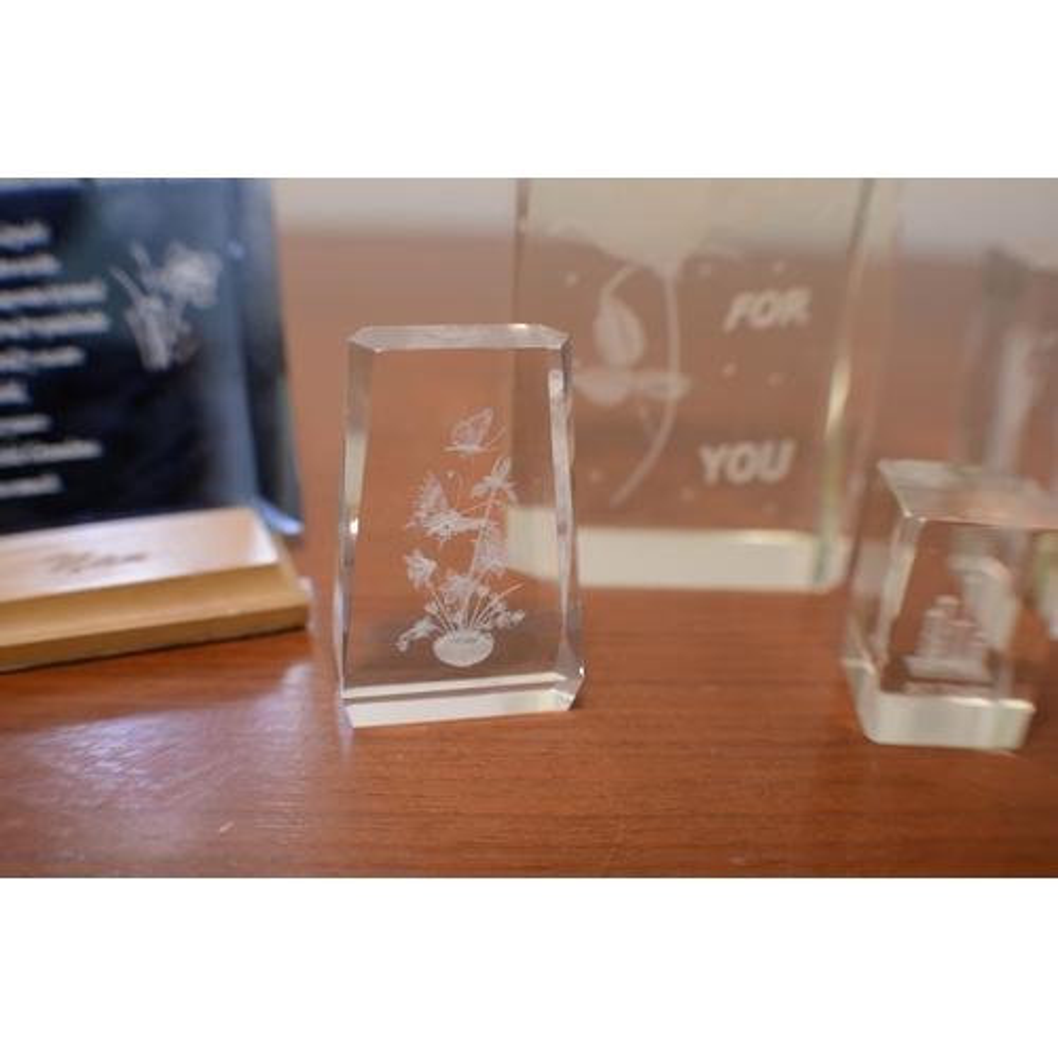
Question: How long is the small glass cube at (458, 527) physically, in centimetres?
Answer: 7.9 centimetres.

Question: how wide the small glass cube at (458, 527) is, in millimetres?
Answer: 47 millimetres.

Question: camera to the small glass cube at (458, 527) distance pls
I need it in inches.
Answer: 13.2 inches.

